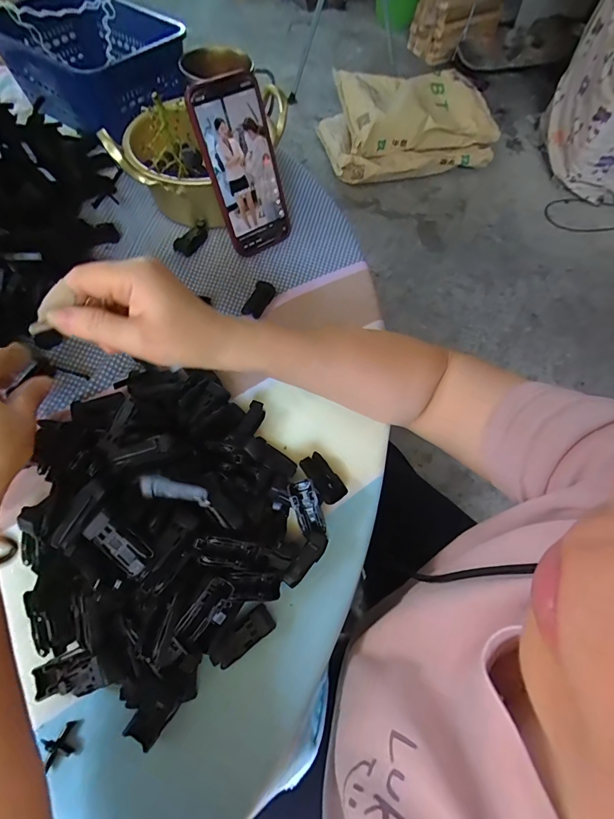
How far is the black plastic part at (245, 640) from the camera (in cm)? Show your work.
Edges: (209, 659), (270, 613)
True size parallel to the image plane ≈ 5.5 cm
Size in the image = √((270 - 209)² + (659 - 613)²) = 76 px
Focal length ≈ 380 px
Distance from the camera = focal length · true size / size in the image = 380 · 5.5 / 76 = 27.5 cm
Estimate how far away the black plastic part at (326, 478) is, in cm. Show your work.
Edges: (308, 456), (336, 502)
True size parallel to the image plane ≈ 4.7 cm
Size in the image = √((336 - 308)² + (502 - 456)²) = 54 px
Distance from the camera = focal length · true size / size in the image = 380 · 4.7 / 54 = 33.1 cm
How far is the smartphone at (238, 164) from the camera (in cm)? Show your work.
Edges: (216, 77), (268, 247)
True size parallel to the image plane ≈ 19.0 cm
Size in the image = √((268 - 216)² + (247 - 77)²) = 178 px
Distance from the camera = focal length · true size / size in the image = 380 · 19.0 / 178 = 40.6 cm
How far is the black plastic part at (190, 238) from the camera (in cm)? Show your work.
Edges: (174, 251), (207, 223)
True size parallel to the image plane ≈ 5.1 cm
Size in the image = √((207 - 174)² + (251 - 223)²) = 43 px
Distance from the camera = focal length · true size / size in the image = 380 · 5.1 / 43 = 45.1 cm
